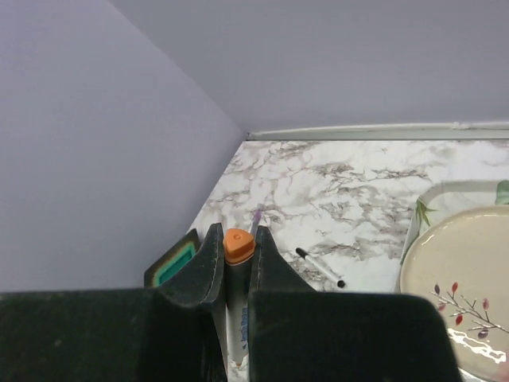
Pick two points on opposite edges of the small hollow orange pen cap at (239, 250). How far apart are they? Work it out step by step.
Real size: about 1.4 cm
Endpoints: (239, 229), (239, 263)
Size in pixels = 263 - 229 = 34 px
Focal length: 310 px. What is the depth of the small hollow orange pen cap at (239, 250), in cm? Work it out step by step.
Depth = focal length * real size / size in pixels = 310 * 1.4 / 34 = 12.8 cm
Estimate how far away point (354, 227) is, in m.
0.552
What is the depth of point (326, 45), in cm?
53.6
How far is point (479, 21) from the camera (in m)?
0.385
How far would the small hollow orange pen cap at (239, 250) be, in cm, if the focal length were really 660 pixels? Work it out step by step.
Depth = focal length * real size / size in pixels = 660 * 1.4 / 34 = 27.2 cm
